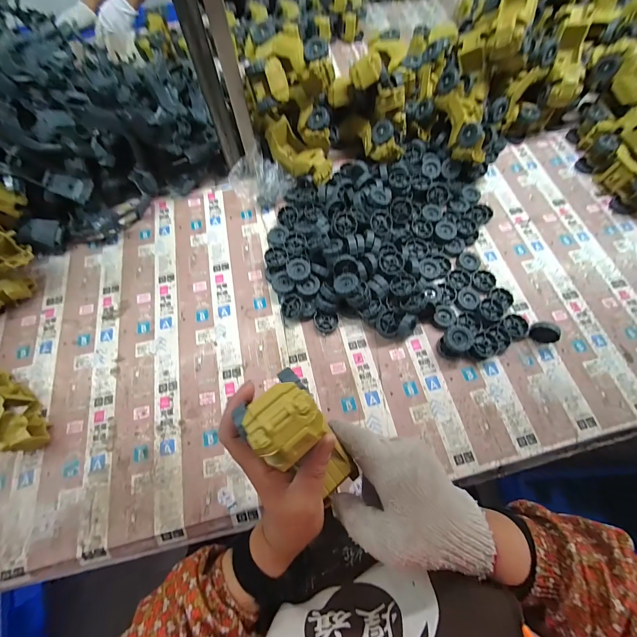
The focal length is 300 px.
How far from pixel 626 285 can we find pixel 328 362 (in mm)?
520

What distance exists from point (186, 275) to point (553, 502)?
1305 millimetres

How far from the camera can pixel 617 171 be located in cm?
55.5

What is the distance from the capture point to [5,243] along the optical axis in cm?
47.4

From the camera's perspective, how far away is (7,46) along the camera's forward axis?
582 mm

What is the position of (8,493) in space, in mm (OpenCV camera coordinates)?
(-418, 236, 406)

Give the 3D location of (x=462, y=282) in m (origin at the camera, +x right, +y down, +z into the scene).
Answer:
(0.244, -0.062, 0.510)

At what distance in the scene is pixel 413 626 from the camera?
25.3 cm

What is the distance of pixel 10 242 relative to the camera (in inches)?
18.90

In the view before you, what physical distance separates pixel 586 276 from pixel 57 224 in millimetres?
924

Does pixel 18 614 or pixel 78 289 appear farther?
pixel 18 614

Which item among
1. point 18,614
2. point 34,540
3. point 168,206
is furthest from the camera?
point 18,614

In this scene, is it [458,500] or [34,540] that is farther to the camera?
[34,540]

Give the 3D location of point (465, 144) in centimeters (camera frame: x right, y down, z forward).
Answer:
(26.4, -31.3, 54.1)

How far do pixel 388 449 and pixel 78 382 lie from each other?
1.535 feet

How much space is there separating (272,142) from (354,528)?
1.917 ft

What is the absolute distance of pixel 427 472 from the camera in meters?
0.268

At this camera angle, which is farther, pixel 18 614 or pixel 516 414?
pixel 18 614

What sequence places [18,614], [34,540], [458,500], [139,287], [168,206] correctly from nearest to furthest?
[458,500]
[34,540]
[139,287]
[168,206]
[18,614]

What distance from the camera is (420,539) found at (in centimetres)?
23.8

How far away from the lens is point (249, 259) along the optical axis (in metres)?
0.529

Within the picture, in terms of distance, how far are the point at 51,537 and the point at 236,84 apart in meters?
0.675

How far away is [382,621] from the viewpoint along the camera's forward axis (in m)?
0.271
